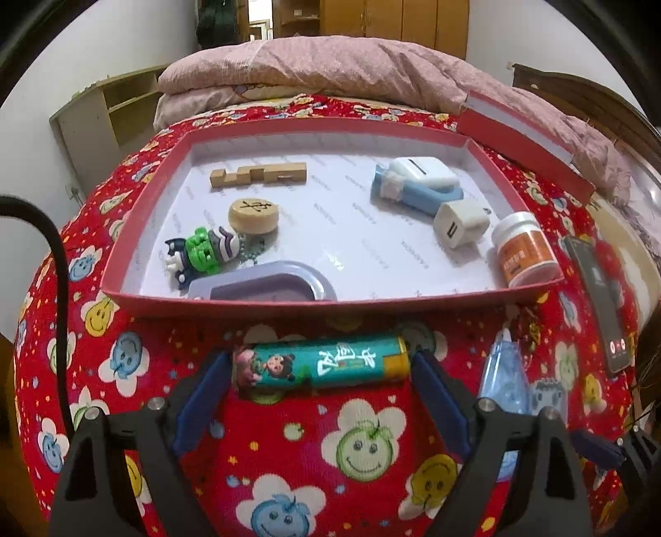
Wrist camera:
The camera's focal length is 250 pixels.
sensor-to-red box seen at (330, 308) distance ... 10 centimeters.
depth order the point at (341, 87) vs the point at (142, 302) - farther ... The point at (341, 87).
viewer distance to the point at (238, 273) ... 12 centimeters.
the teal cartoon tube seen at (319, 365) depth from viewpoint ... 11 centimeters.
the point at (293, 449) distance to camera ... 9 centimeters.
